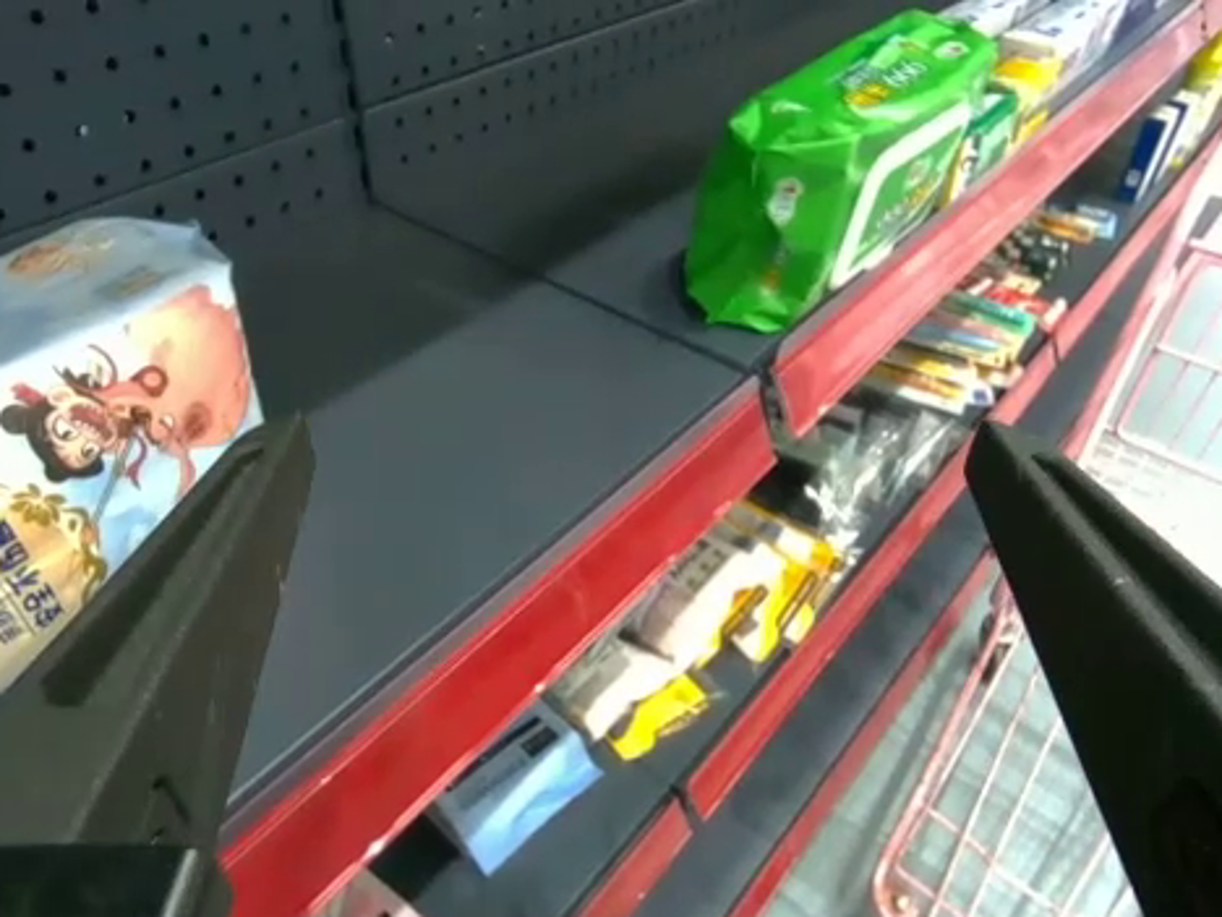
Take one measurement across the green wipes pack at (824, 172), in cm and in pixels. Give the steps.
True span ≈ 20.2 cm
Edges: (685, 273), (994, 50)
Span in the image = sqrt((994 - 685)^2 + (273 - 50)^2) = 381 px
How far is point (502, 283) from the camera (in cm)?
46.4
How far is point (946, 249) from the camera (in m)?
0.51
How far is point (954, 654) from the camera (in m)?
1.28
